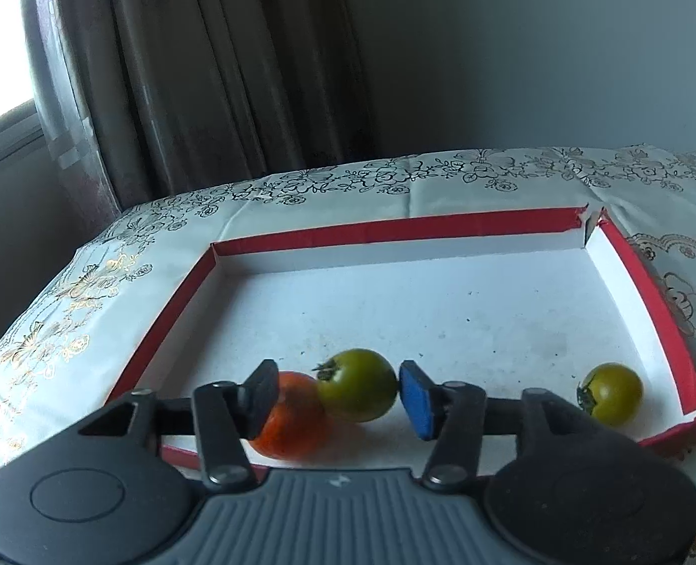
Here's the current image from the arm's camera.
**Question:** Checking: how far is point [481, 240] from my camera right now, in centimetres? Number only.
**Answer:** 26.7

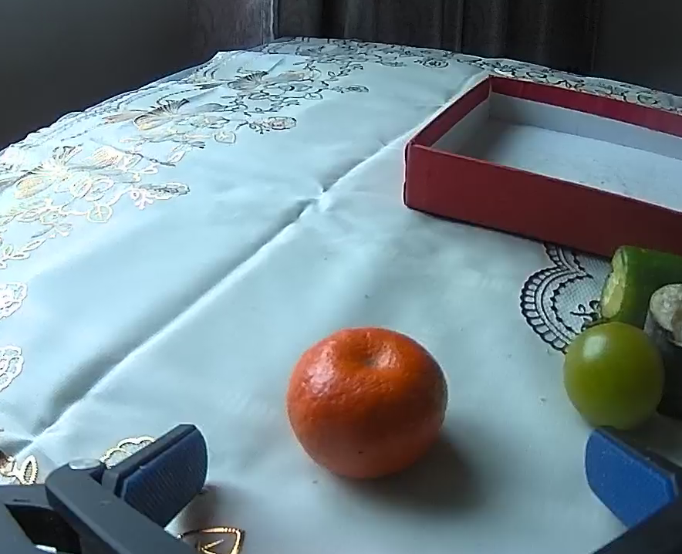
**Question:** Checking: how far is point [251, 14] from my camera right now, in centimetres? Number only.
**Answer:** 72.6

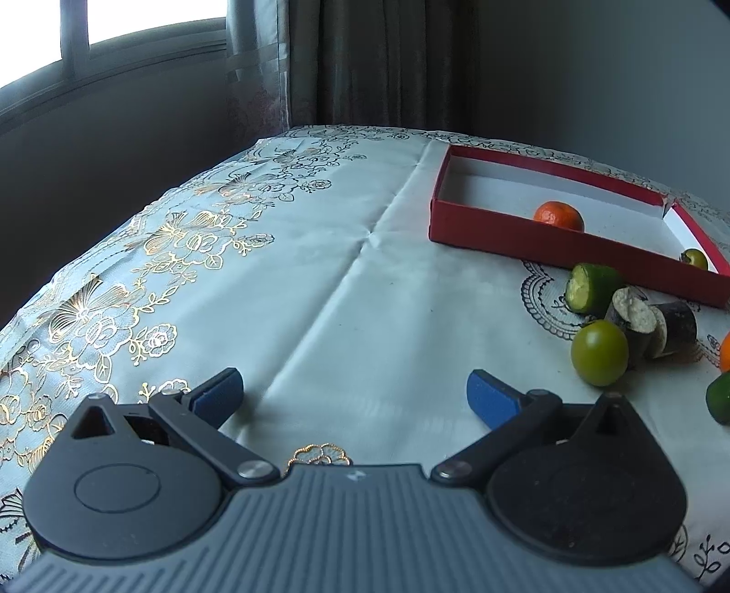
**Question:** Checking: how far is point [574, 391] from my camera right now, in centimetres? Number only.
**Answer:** 14.3

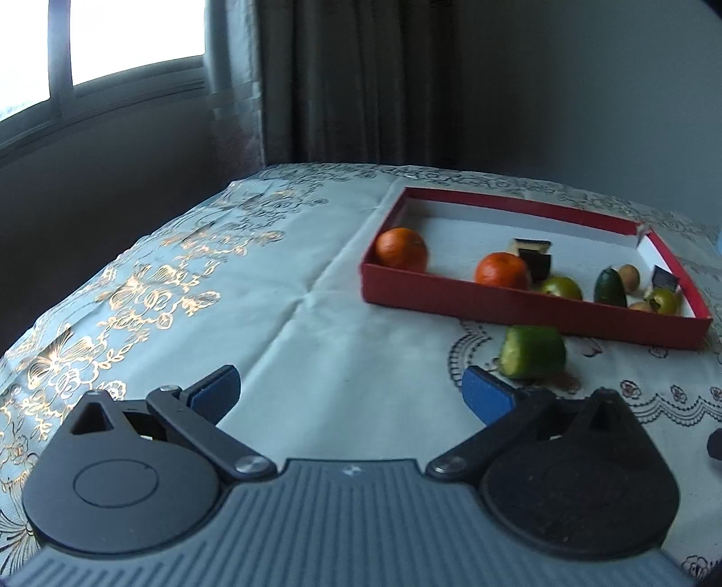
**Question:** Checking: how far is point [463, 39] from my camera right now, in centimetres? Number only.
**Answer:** 96.3

